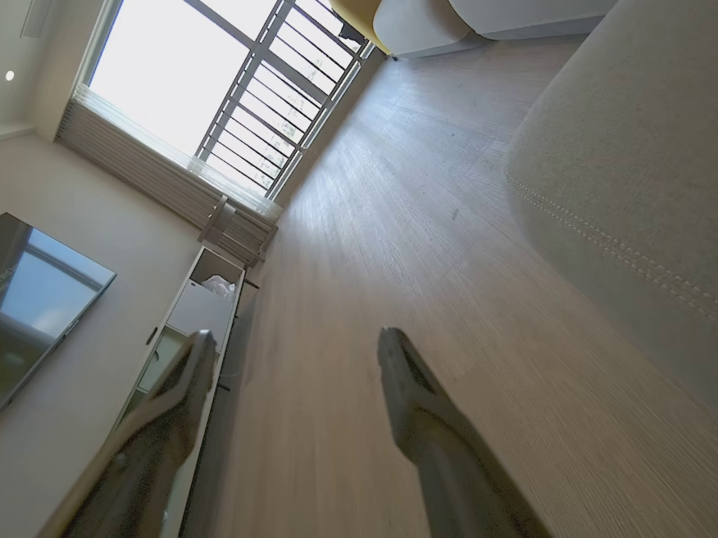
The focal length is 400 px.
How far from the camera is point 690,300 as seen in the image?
22.0cm

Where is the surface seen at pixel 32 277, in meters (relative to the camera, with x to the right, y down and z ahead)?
(-1.639, 0.041, 1.811)

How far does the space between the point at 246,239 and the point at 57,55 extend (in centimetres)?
200.4

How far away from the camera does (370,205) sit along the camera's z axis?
1760mm

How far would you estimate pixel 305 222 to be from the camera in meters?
2.61

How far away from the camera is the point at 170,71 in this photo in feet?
10.23

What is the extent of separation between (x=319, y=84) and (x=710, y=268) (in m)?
3.46

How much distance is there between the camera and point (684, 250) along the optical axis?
8.95 inches

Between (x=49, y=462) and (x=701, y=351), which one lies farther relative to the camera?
(x=49, y=462)

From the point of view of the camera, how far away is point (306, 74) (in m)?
3.26

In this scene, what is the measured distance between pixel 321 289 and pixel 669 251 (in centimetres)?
154.2

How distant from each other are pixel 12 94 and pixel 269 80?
6.388 feet

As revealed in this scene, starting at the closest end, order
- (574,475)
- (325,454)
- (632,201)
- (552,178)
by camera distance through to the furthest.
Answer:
(632,201) → (552,178) → (574,475) → (325,454)

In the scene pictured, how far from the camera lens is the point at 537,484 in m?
0.60

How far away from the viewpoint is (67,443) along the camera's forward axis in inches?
56.21

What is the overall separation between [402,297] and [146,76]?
10.347 ft

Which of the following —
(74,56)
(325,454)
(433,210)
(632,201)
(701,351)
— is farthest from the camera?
(74,56)

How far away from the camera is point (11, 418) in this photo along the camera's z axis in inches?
53.16

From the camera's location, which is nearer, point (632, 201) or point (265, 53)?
point (632, 201)

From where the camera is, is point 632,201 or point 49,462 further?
point 49,462

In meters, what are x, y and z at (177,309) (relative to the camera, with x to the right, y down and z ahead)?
(-0.907, 0.203, 1.936)

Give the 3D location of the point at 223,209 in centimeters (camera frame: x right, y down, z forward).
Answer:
(-105.8, -47.0, 308.4)

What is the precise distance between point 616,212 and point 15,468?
1.84 metres
